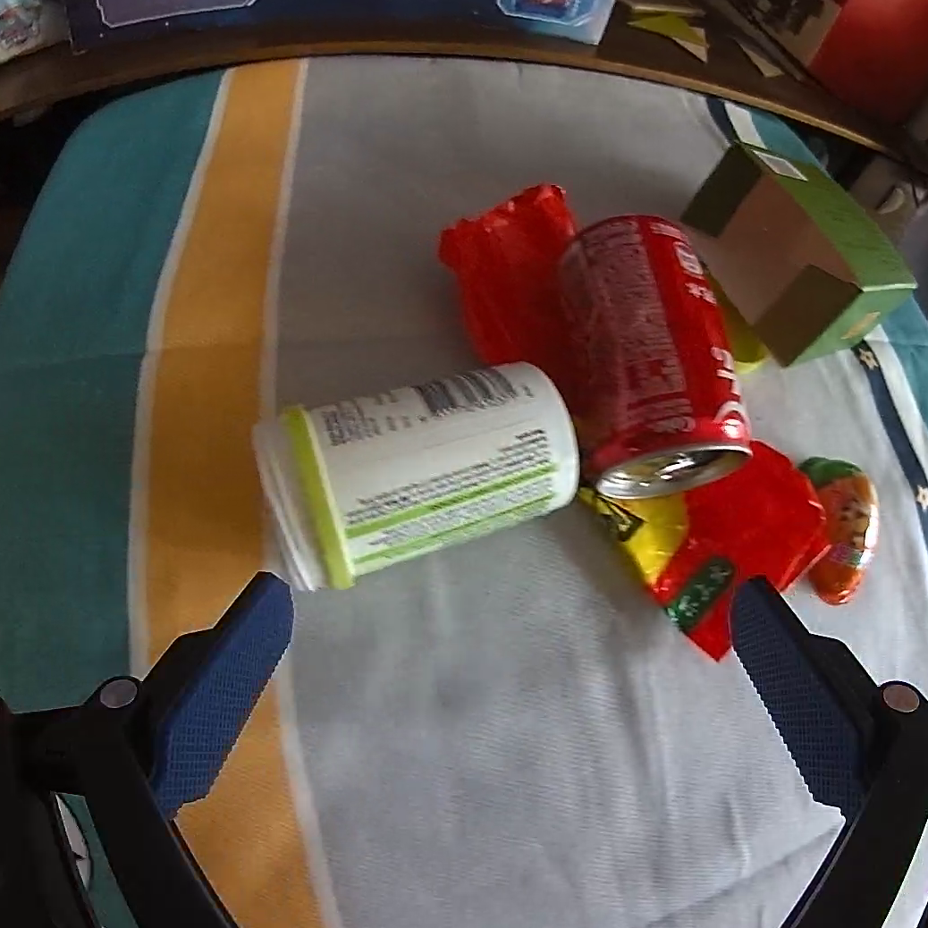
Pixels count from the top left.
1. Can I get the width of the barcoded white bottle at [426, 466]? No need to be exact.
5 cm
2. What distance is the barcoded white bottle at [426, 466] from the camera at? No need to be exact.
14 cm
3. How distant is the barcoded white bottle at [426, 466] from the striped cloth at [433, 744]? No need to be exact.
9 cm
